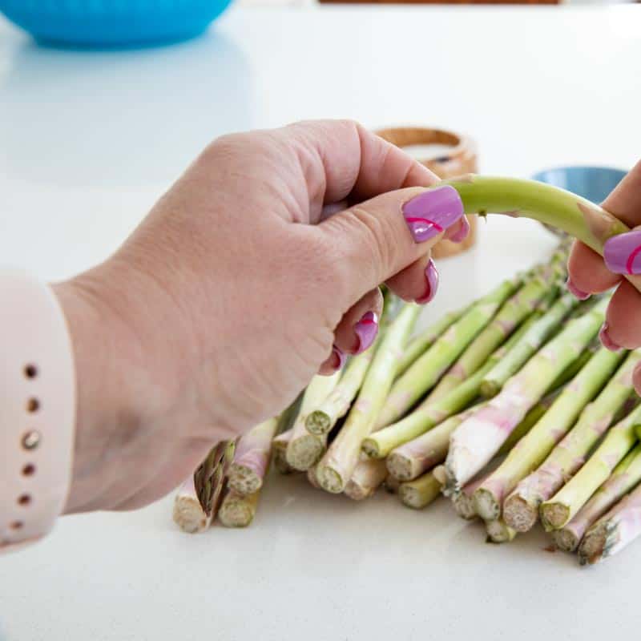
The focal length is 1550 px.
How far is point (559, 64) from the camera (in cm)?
125.6
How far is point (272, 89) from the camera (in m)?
1.180
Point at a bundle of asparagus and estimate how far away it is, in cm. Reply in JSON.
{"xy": [482, 424], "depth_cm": 70.5}
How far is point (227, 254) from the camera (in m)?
0.543
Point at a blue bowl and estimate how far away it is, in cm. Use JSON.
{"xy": [582, 179], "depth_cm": 92.7}
